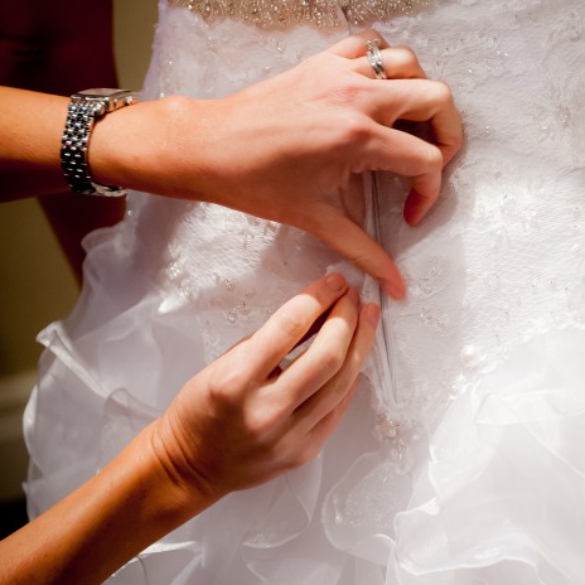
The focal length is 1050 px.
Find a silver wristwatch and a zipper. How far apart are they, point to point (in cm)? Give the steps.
Silver wristwatch: at (82, 134), depth ≈ 54.1 cm
Zipper: at (367, 179), depth ≈ 51.7 cm
Gap across the image ≈ 15.0 cm
Depth gap = 54.1 - 51.7 = 2.4 cm
Total distance = √(gap across the image² + depth gap²) = √(15.0² + 2.4²) = 15.2 cm
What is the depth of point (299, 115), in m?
0.474
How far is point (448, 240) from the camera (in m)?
0.513
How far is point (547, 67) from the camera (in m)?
0.513
